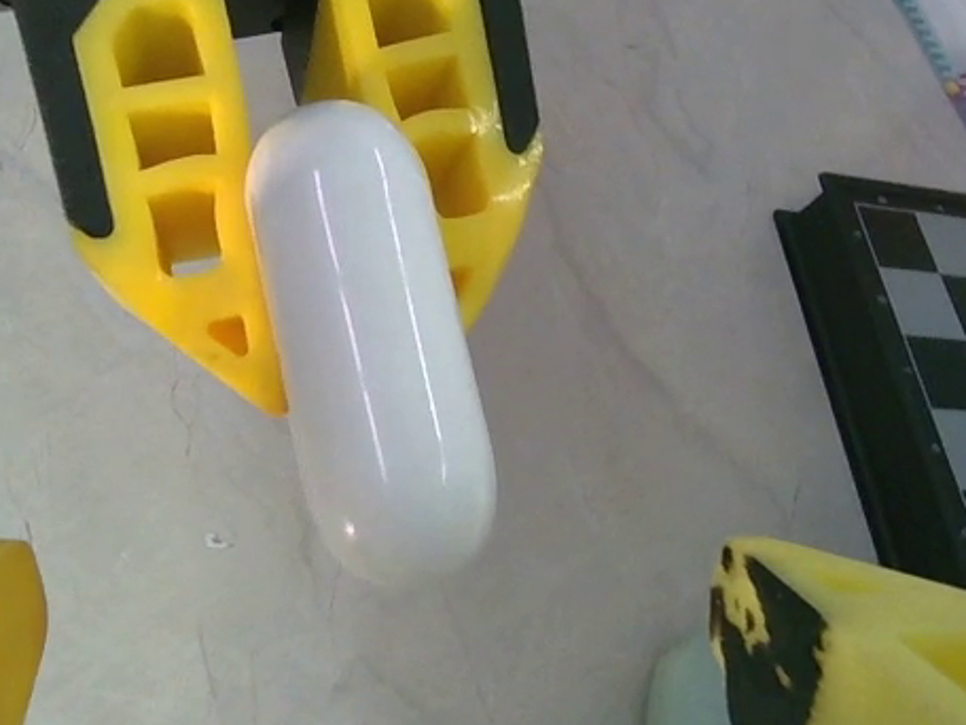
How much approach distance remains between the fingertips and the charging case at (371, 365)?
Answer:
approximately 0.010 metres
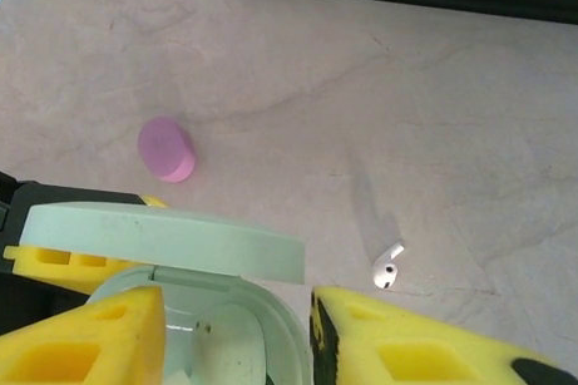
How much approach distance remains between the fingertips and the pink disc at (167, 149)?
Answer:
approximately 0.296 metres
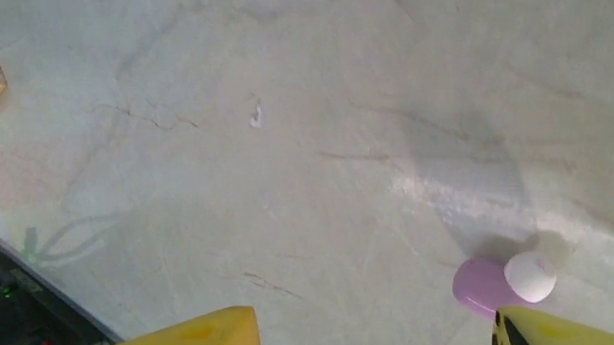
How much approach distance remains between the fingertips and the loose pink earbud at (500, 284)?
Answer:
approximately 0.032 metres
